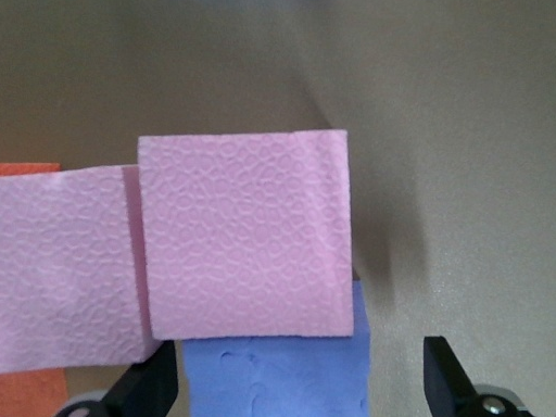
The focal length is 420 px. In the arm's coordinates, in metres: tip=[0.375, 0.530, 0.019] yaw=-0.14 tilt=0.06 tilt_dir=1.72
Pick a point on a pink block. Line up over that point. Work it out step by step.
Pink block: pixel (247, 212)
Going straight down, the gripper lands at: (300, 342)
Error right in the picture ~ -0.012 m
Error up in the picture ~ 0.056 m
Picture right, in the arm's axes = (cos(yaw), sin(yaw)) = (cos(-0.14), sin(-0.14)) = (0.990, -0.140)
Picture up, in the arm's axes = (-sin(yaw), cos(yaw)) = (0.140, 0.990)
Move = error right * picture right + error up * picture up = -0.012 * (0.990, -0.140) + 0.056 * (0.140, 0.990) = (-0.004, 0.057) m
New position = tip + move = (0.375, 0.530) + (-0.004, 0.057) = (0.371, 0.587) m
Distance to move = sqrt((-0.004)**2 + 0.057**2) = 0.057 m
Lined up before moving (within 0.02 m)? 0.057 >= 0.02, so no
